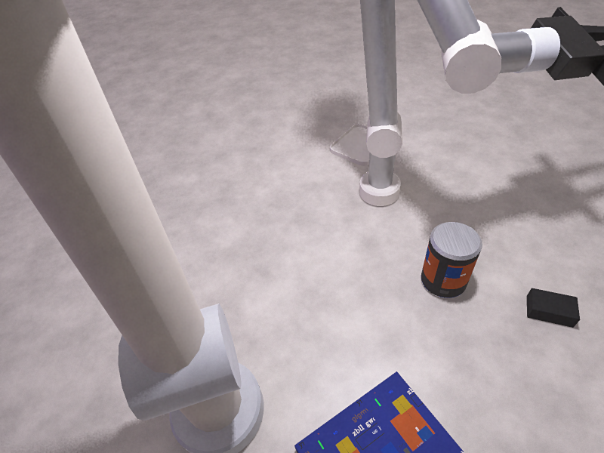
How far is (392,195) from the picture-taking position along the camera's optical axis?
789mm

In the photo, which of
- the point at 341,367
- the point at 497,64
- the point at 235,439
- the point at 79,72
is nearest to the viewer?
the point at 79,72

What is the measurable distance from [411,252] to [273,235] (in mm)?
258

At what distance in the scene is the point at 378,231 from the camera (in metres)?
0.765

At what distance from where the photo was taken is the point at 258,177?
0.899m

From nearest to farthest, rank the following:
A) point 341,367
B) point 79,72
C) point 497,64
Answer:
point 79,72 < point 497,64 < point 341,367

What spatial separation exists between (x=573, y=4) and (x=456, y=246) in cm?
129.4

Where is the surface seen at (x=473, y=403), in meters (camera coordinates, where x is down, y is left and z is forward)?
(0.240, -0.232, 0.548)

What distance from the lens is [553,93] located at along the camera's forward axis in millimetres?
1022

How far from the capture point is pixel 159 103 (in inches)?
45.17

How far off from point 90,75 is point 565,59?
1.718ft

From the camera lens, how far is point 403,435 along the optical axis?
0.509 metres

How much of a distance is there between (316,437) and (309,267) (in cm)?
28.5

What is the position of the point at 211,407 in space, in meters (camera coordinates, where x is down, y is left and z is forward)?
(0.209, 0.104, 0.467)

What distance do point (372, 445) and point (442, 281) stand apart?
0.846 ft

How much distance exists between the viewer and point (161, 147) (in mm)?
1005

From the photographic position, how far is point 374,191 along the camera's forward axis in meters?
0.788

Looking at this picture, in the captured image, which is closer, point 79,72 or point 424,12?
point 79,72

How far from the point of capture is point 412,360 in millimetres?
595

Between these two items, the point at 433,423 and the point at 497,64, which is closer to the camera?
the point at 497,64

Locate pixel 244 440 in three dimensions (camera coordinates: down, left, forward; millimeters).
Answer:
(275, 73, 519)

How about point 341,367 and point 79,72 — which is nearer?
point 79,72

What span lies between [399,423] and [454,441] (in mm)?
68
